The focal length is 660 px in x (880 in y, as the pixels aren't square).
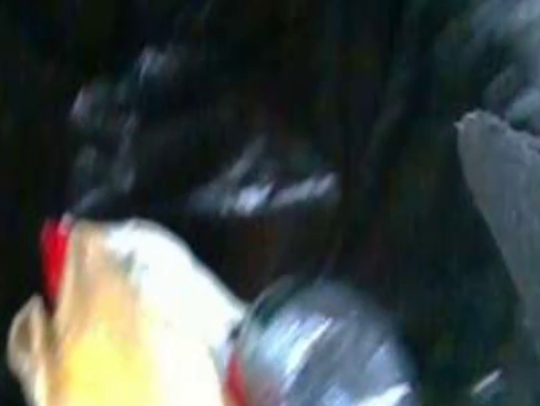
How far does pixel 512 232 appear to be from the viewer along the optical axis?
0.12 meters

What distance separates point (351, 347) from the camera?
0.926 feet

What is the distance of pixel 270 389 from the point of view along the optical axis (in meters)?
0.28

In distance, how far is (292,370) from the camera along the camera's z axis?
0.28 m

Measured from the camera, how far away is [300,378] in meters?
0.28

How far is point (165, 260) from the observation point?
351 mm

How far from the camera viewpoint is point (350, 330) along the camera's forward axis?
0.28 metres

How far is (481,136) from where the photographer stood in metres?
0.13

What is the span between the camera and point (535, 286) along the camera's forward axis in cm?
11.5
